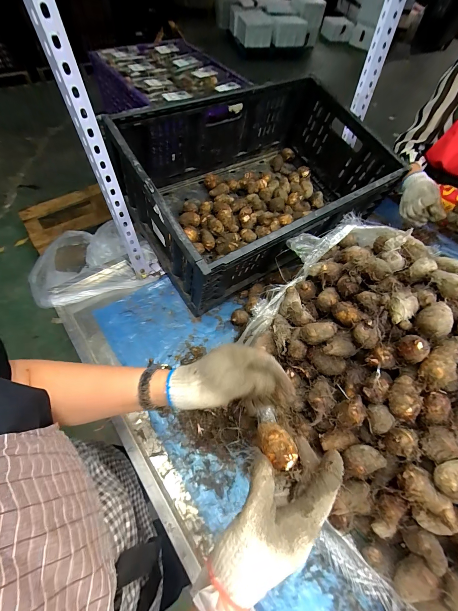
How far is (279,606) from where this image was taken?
389 millimetres

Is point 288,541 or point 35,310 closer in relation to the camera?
point 288,541

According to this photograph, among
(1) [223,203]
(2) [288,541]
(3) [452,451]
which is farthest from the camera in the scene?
(1) [223,203]

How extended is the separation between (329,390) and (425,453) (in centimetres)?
12.7

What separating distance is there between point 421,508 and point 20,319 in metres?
2.097

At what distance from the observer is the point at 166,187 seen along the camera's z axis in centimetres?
78.8

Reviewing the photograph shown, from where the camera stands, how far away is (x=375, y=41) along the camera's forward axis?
0.592 metres

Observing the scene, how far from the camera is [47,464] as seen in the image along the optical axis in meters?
0.226

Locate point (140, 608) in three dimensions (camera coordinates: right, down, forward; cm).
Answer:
(-13.8, 47.2, 40.6)

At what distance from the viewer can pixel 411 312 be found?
14.35 inches

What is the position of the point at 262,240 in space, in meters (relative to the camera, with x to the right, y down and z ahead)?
(0.061, -0.119, 0.478)

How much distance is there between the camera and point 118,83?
1088 millimetres

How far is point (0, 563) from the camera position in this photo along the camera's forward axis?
165 millimetres

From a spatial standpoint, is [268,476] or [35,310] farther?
[35,310]

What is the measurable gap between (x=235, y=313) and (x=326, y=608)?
509mm

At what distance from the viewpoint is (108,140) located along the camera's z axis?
551mm

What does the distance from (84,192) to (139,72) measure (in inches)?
54.87

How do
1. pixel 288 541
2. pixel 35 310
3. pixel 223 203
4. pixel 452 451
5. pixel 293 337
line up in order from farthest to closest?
pixel 35 310, pixel 223 203, pixel 293 337, pixel 452 451, pixel 288 541

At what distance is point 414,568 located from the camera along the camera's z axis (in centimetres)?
31.1

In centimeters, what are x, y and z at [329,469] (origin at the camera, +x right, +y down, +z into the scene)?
(10.1, 16.4, 26.1)

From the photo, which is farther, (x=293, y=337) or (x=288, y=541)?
(x=293, y=337)

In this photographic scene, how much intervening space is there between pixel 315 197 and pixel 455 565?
81.9cm

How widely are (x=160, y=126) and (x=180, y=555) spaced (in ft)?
2.808
